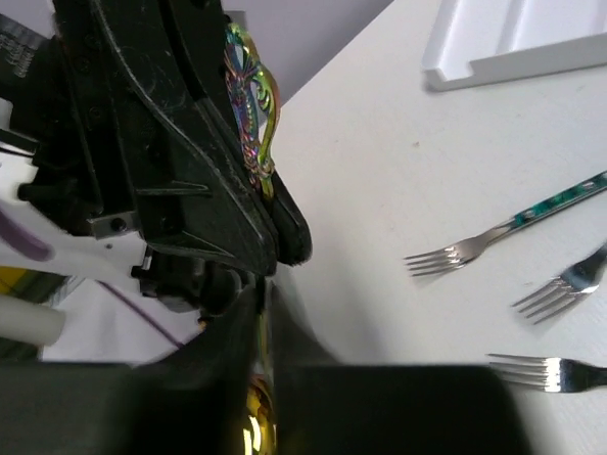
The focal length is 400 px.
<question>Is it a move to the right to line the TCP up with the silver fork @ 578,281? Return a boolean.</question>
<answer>True</answer>
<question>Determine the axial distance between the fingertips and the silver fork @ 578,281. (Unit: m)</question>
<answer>0.093 m.</answer>
